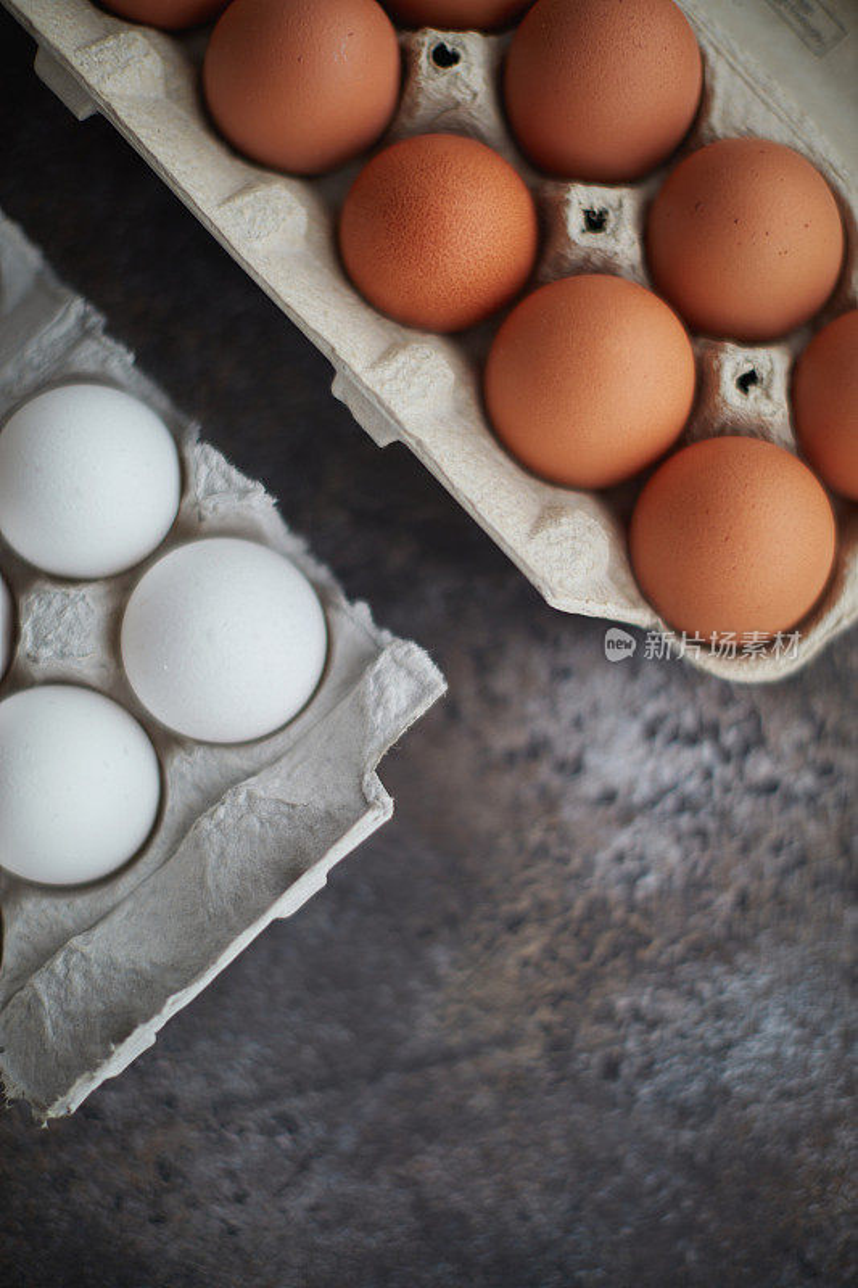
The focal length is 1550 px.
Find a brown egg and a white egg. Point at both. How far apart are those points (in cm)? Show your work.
Brown egg: at (589, 380), depth ≈ 31.3 cm
White egg: at (224, 639), depth ≈ 32.6 cm
Gap across the image ≈ 9.2 cm
Depth gap = 32.6 - 31.3 = 1.3 cm
Straight-line distance = √(gap across the image² + depth gap²) = √(9.2² + 1.3²) = 9.3 cm
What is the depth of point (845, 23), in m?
0.43
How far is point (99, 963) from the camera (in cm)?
33.8
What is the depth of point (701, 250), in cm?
32.8
